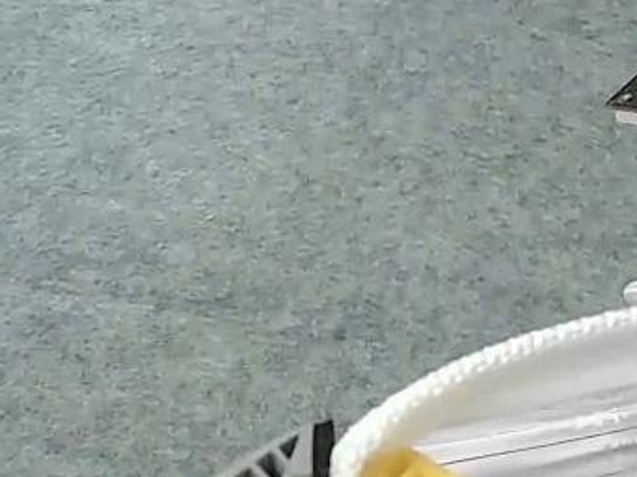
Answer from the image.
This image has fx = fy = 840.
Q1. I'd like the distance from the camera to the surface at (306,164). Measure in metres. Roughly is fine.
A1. ~0.43 metres

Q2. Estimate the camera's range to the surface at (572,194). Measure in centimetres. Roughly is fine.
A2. ~41 centimetres

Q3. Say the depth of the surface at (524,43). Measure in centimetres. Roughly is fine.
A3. ~48 centimetres

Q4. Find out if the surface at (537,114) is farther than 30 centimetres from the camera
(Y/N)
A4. Y

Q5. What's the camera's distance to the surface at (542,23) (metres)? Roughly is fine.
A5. ~0.50 metres

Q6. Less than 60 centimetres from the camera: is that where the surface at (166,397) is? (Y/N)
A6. Y

